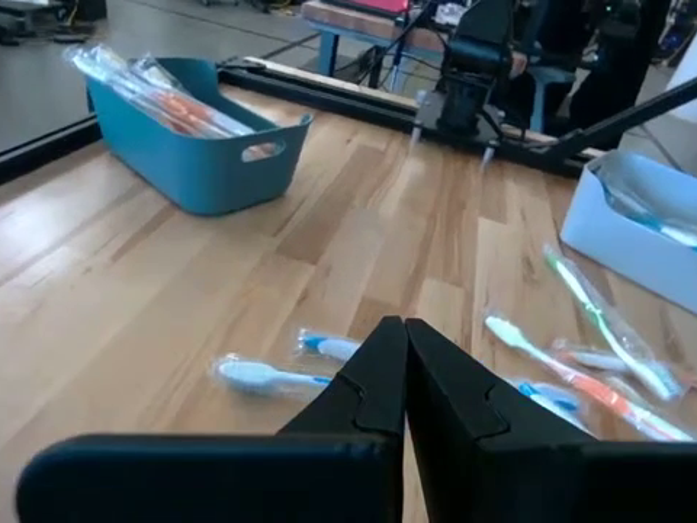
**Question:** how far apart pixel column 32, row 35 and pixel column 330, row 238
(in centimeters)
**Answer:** 409.5 cm.

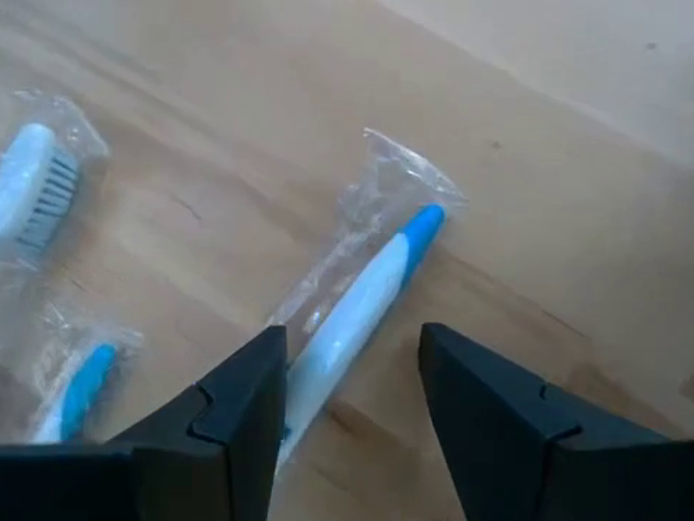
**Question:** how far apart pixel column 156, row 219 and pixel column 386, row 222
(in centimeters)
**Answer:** 5.9 cm.

